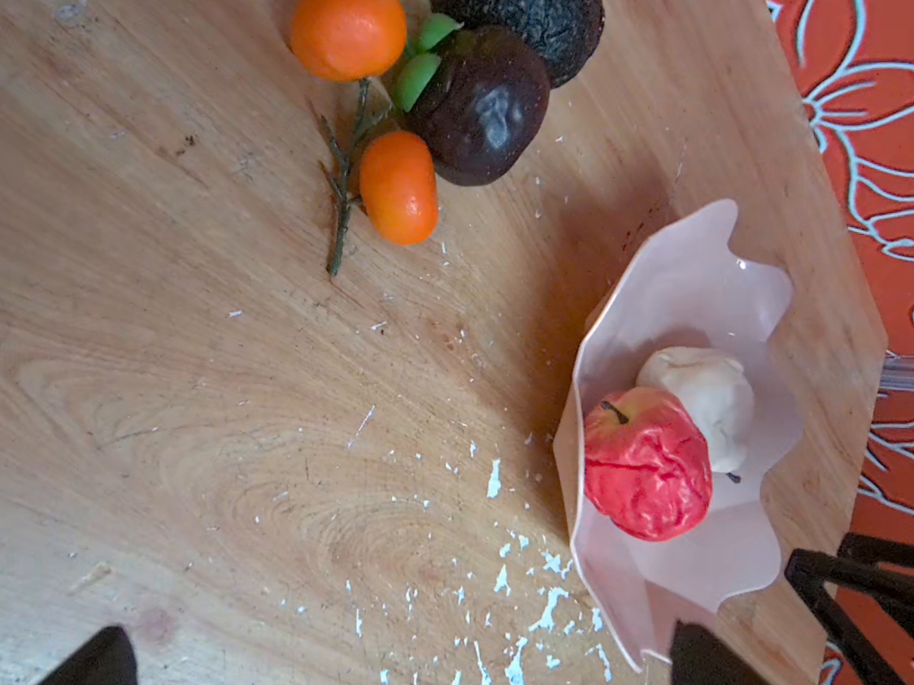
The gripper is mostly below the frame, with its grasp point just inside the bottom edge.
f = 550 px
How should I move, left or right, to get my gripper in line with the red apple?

Right.

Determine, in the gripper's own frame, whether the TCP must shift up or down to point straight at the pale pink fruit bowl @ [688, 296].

Down.

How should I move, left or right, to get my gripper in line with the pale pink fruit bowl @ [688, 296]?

Right.

